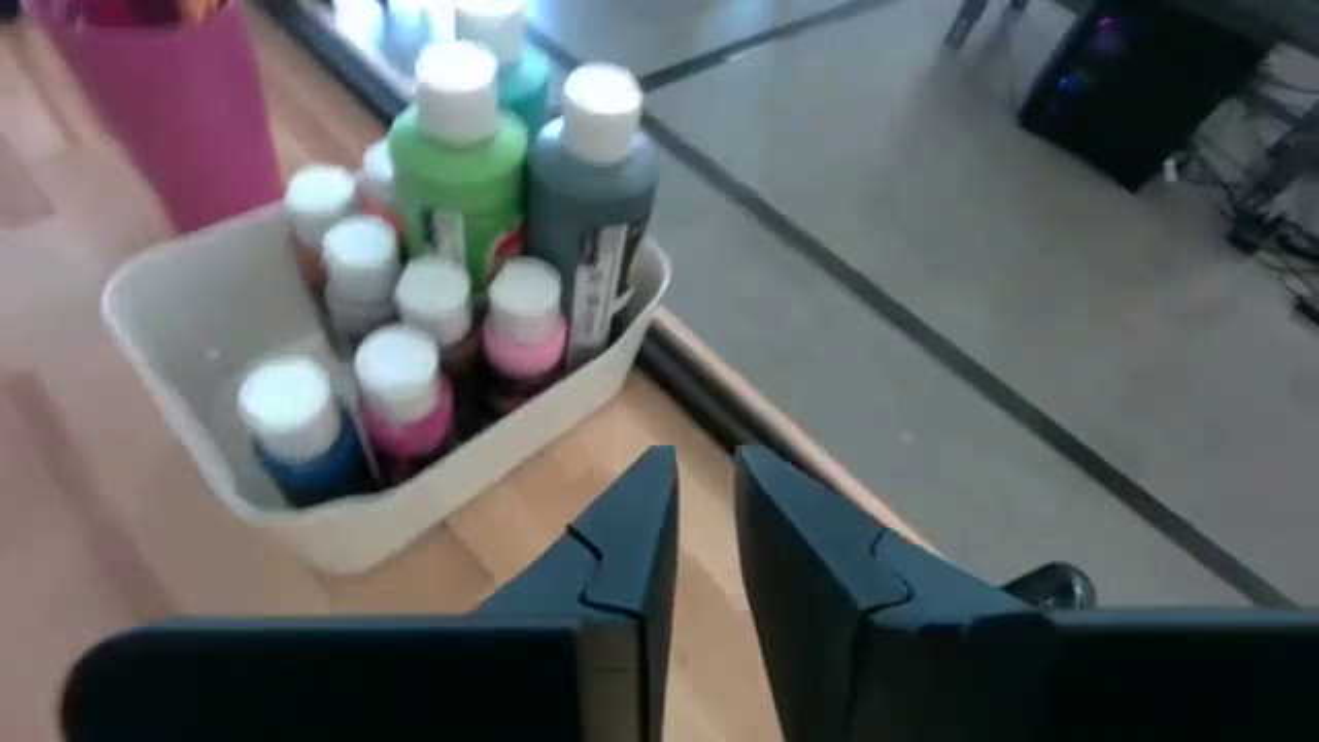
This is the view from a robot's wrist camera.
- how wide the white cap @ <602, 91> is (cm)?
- 2.6 cm.
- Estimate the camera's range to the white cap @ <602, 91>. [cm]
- 22.9 cm.
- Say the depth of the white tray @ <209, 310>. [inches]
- 11.5 in.
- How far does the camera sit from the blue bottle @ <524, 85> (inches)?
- 10.7 in.
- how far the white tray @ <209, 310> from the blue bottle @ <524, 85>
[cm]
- 16.9 cm.
